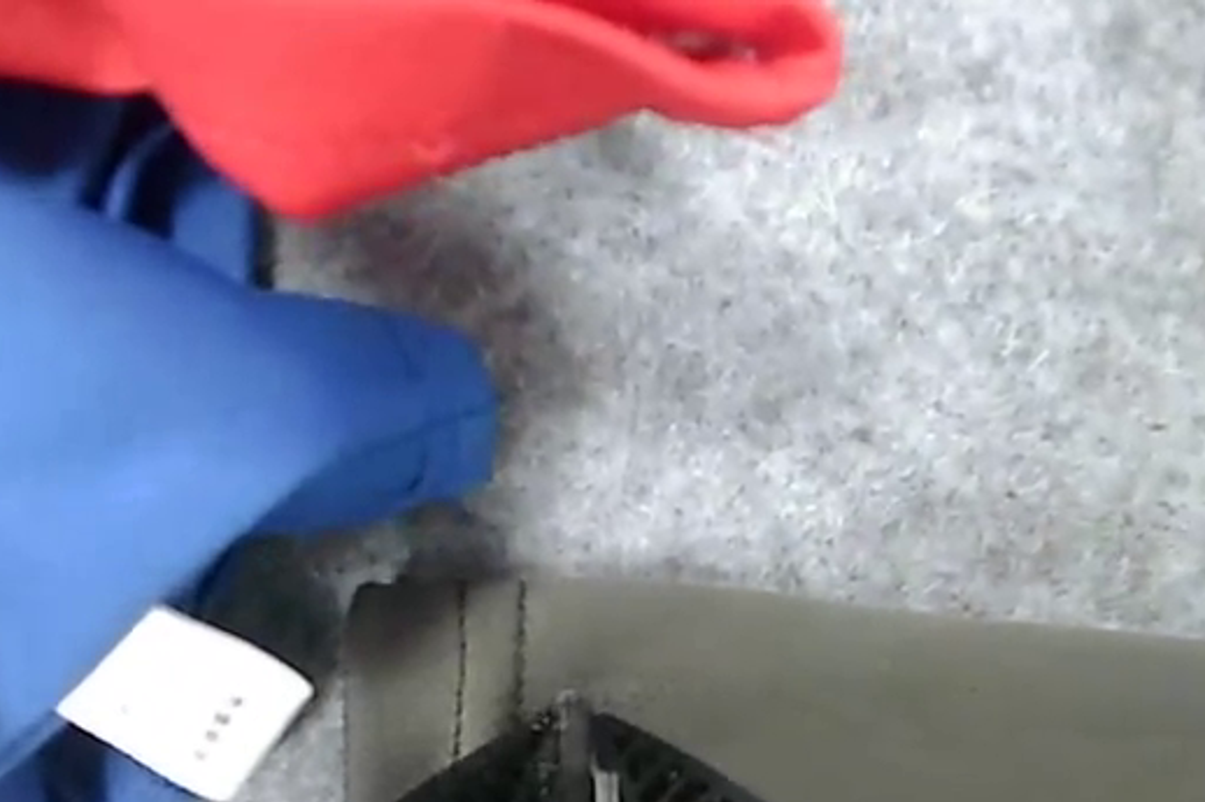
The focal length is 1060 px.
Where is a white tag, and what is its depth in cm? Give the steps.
Location: (196, 703)
Endpoints: (110, 654), (271, 748)
Span in the image = √((271 − 110)² + (748 − 654)²) = 186 px
True span ≈ 1.5 cm
Depth = focal length × true span / span in the image = 1060 × 1.5 / 186 = 8.5 cm
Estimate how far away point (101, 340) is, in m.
0.08
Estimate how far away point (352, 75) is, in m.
0.07
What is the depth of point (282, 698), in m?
0.09
